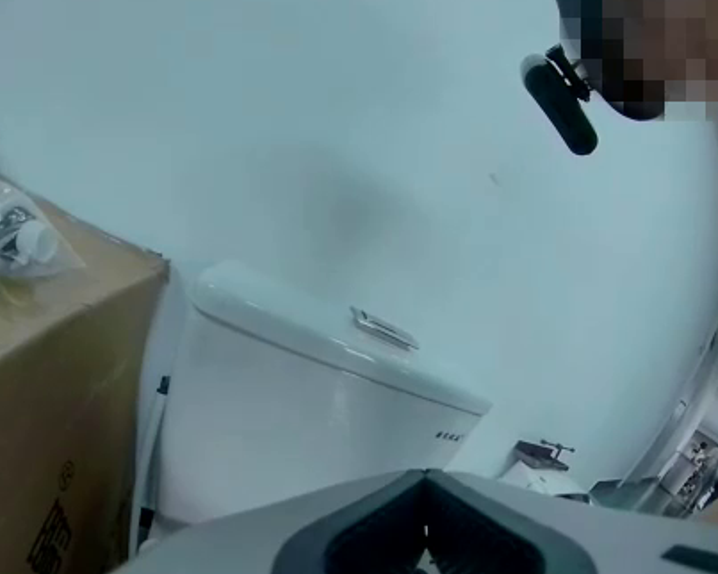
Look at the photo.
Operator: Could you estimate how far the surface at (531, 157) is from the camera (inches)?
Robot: 18.4 in
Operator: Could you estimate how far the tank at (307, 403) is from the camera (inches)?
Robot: 9.3 in
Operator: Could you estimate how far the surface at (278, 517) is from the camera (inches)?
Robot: 2.5 in
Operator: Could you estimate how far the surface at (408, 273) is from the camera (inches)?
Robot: 18.2 in
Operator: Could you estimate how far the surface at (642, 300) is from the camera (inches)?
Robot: 26.3 in
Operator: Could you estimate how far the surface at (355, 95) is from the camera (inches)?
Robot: 15.4 in
